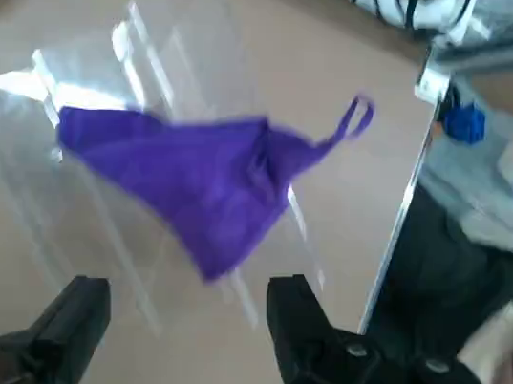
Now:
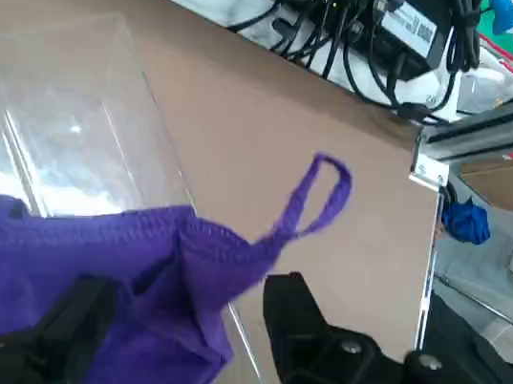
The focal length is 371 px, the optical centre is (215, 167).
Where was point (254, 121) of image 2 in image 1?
[292, 42]
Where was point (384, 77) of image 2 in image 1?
[405, 1]
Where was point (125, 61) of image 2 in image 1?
out of view
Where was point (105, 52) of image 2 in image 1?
out of view
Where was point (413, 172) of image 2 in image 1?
[418, 86]
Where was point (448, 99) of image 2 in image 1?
[460, 20]
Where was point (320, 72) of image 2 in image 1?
out of view
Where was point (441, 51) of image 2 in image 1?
out of view
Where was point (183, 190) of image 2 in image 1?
[235, 99]
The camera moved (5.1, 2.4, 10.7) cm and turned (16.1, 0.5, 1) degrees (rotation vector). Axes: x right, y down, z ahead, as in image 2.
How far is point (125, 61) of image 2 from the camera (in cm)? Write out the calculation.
Match in image 1: out of view, so can't triangulate
Depth ≈ 36.4 cm
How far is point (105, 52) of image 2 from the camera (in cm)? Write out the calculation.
Match in image 1: out of view, so can't triangulate
Depth ≈ 36.0 cm
